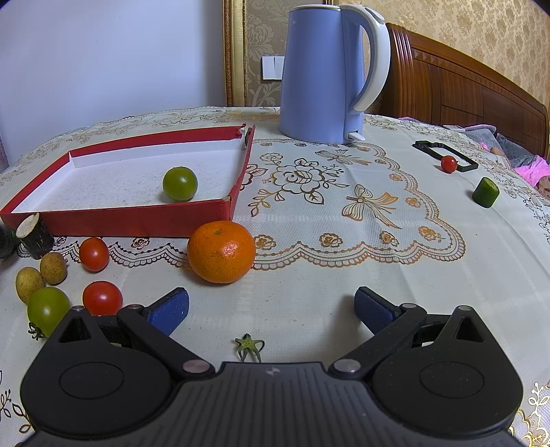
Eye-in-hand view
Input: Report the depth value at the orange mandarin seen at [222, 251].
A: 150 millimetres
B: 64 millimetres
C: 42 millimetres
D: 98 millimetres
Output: A
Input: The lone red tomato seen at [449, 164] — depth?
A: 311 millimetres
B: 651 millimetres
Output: A
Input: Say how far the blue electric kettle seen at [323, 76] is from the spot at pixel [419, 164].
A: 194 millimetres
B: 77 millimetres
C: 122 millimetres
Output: A
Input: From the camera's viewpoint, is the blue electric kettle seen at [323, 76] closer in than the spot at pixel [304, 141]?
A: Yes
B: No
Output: A
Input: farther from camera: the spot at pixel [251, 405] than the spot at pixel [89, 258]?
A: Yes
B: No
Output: B
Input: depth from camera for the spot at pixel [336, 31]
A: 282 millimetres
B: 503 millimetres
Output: A
